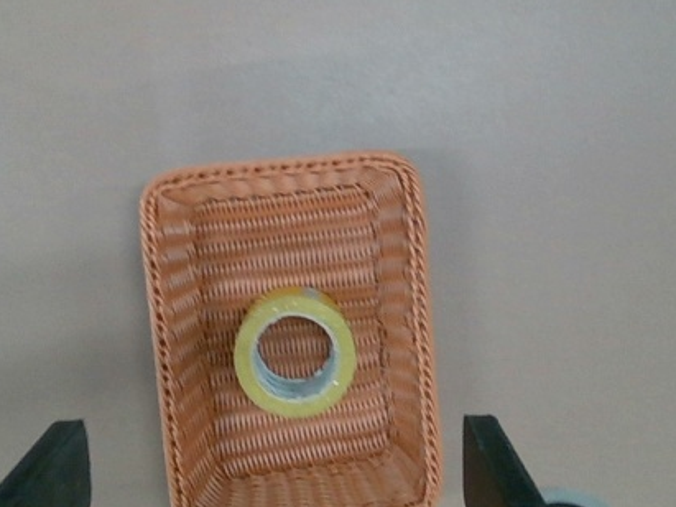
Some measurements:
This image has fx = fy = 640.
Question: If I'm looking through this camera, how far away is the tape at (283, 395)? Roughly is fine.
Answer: 23 inches

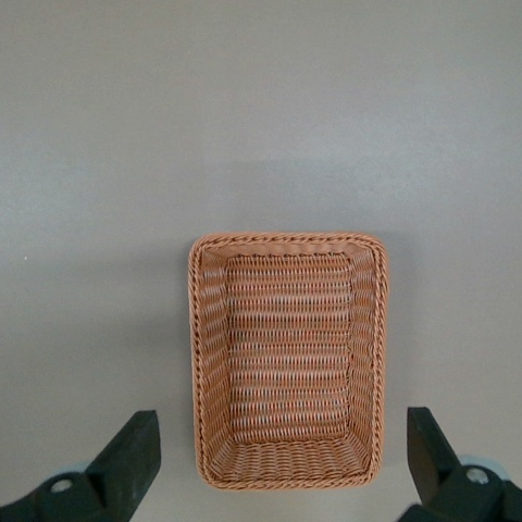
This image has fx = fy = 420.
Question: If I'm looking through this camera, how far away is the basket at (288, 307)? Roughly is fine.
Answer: 22 inches

